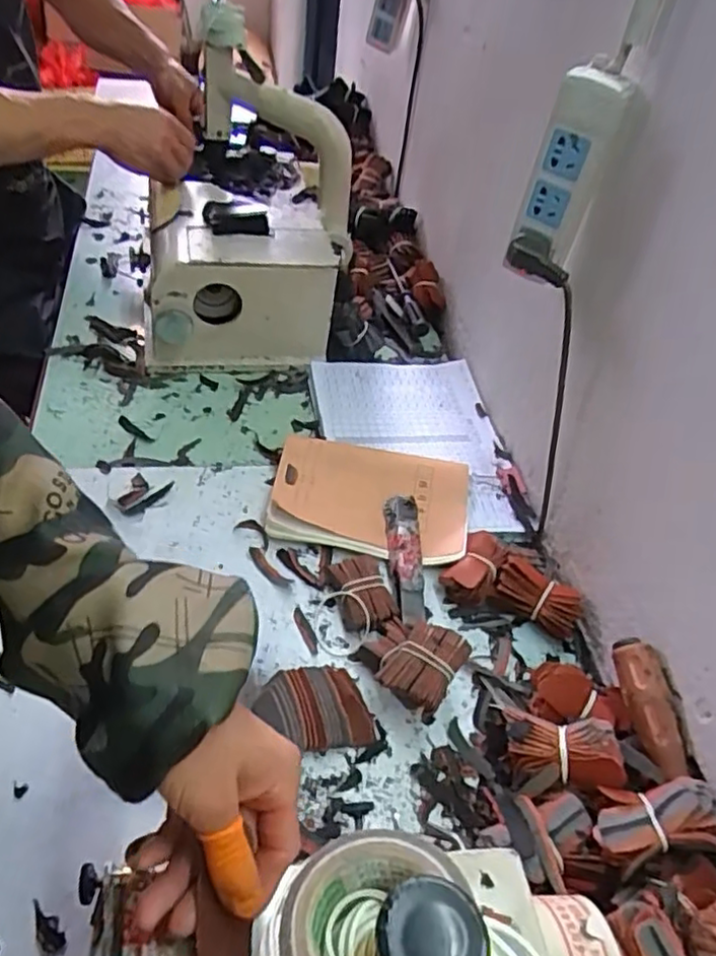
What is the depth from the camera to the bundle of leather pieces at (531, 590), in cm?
62.0
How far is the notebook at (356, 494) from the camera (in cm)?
70.5
